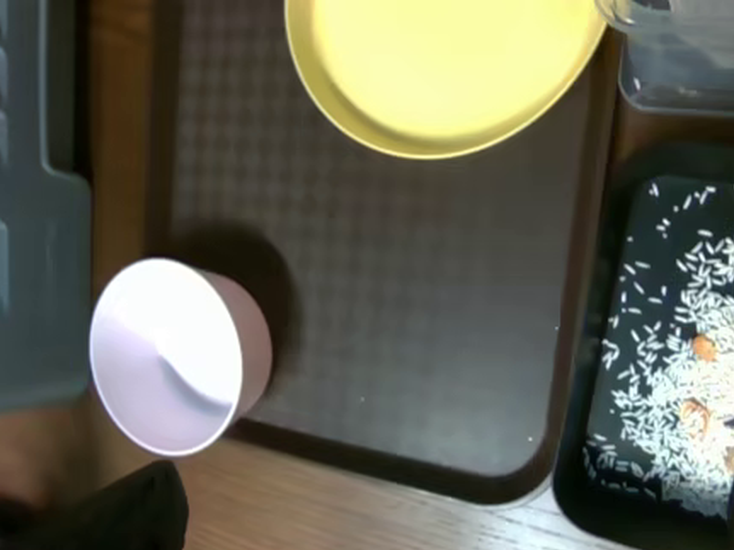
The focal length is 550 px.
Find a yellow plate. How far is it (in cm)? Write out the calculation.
Position in the image: (435, 74)
Opposite edges: (302, 79), (574, 79)
Size in the image = 574 - 302 = 272 px
Physical size ≈ 15.3 cm
Depth = focal length · physical size / size in the image = 550 · 15.3 / 272 = 30.9 cm
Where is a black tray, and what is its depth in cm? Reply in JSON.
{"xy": [639, 521], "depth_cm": 28.3}
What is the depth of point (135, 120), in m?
0.39
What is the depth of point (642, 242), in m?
0.28
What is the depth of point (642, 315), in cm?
28.3
